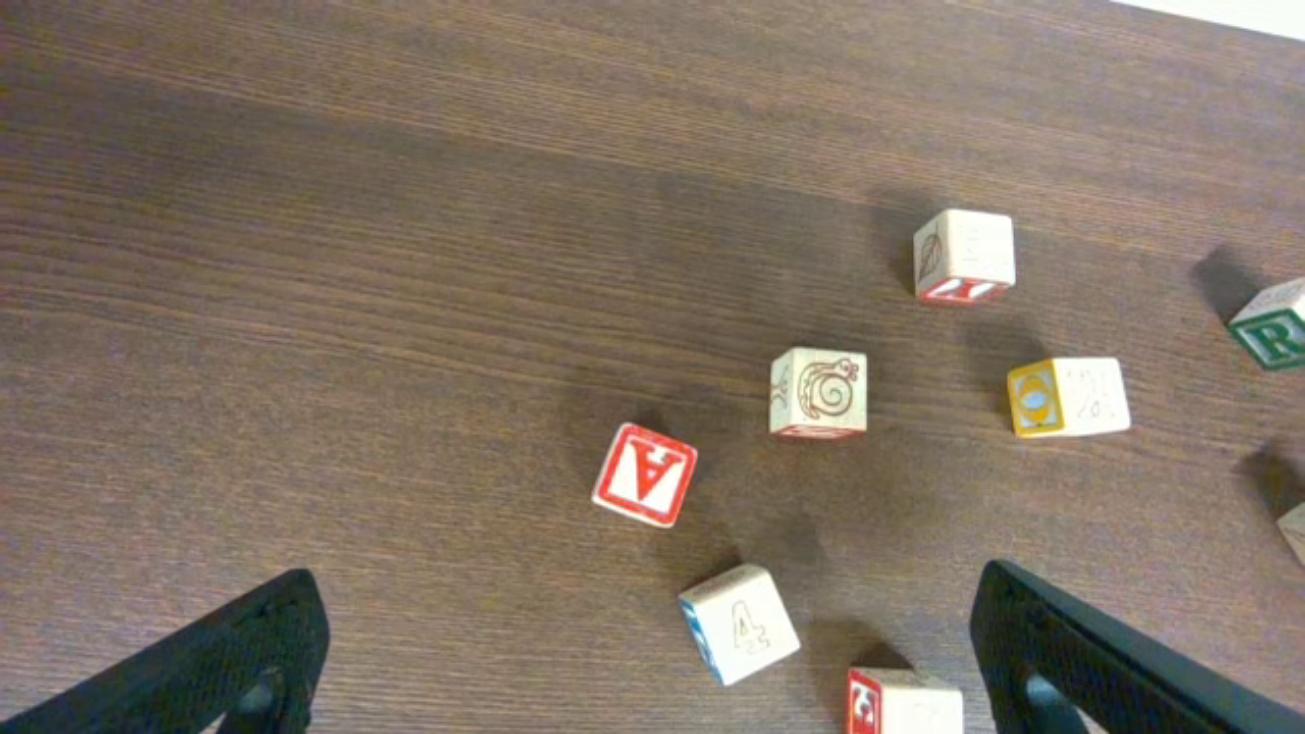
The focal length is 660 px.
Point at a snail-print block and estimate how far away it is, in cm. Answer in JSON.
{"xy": [818, 392], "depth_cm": 25.7}
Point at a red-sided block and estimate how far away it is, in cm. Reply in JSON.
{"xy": [904, 706], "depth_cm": 23.5}
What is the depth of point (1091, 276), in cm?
32.5
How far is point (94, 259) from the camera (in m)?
0.264
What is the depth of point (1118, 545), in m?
0.293
